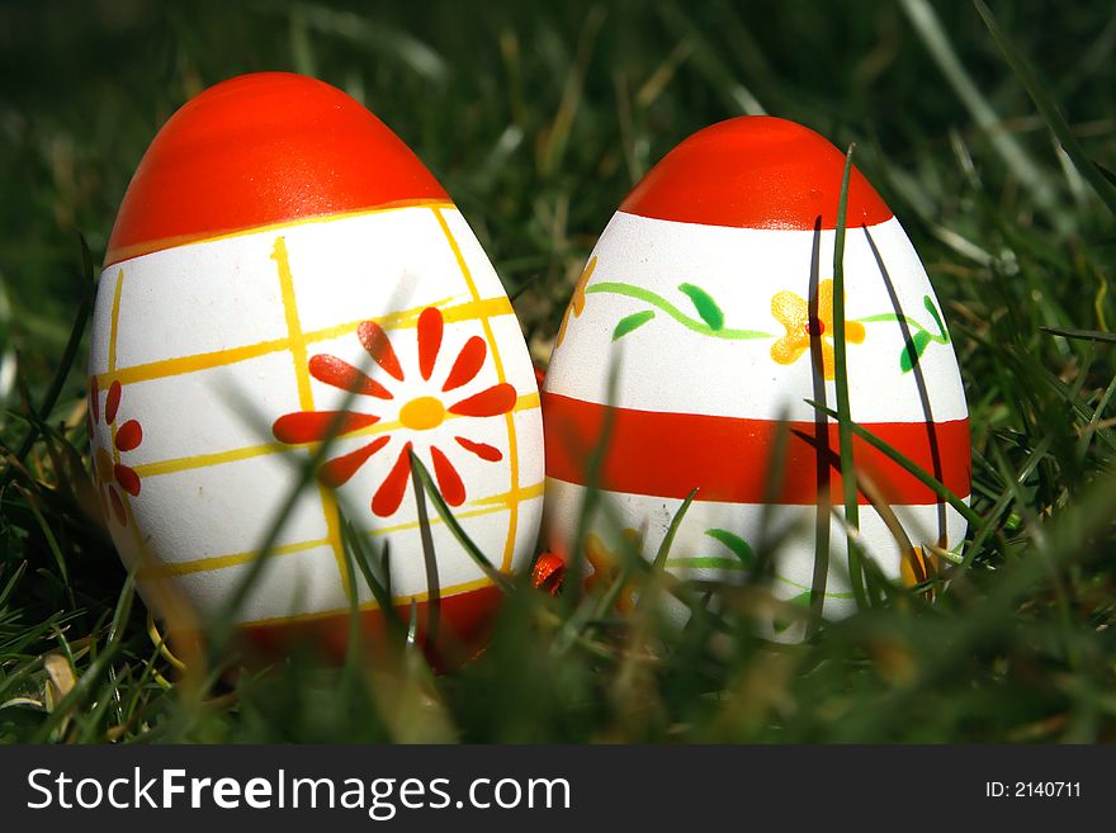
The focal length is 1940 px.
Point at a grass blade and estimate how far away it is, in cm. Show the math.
Position in the image: (845, 392)
Edges: (849, 148), (860, 605)
Size in the image = sqrt((860 - 849)**2 + (605 - 148)**2) = 457 px
Physical size ~ 4.5 cm
Distance from the camera = focal length * physical size / size in the image = 1940 * 4.5 / 457 = 19.1 cm
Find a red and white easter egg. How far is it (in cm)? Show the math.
Position in the image: (302, 353)
Edges: (231, 84), (373, 626)
Size in the image = sqrt((373 - 231)**2 + (626 - 84)**2) = 560 px
Physical size ~ 5.6 cm
Distance from the camera = focal length * physical size / size in the image = 1940 * 5.6 / 560 = 19.4 cm
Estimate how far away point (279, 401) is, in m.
0.189
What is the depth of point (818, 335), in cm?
19.6
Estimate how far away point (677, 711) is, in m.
0.179
